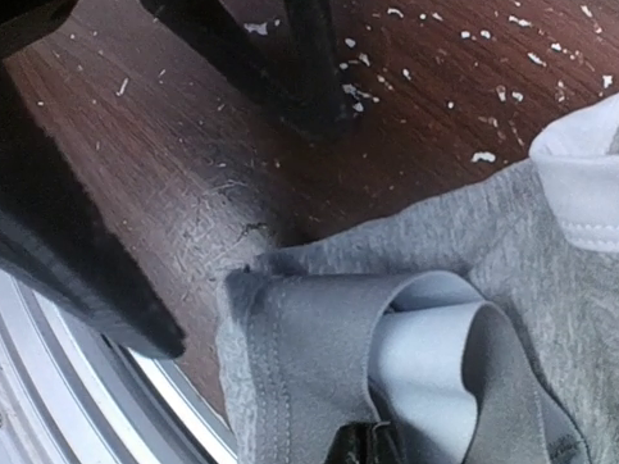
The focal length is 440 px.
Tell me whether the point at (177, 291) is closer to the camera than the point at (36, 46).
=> Yes
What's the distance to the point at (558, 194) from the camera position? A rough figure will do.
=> 7 centimetres
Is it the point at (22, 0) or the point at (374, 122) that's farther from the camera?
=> The point at (374, 122)
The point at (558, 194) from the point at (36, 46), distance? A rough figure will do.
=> 27 centimetres
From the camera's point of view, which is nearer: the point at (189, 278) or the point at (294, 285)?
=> The point at (294, 285)
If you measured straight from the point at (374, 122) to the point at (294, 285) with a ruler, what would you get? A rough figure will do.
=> 6 centimetres
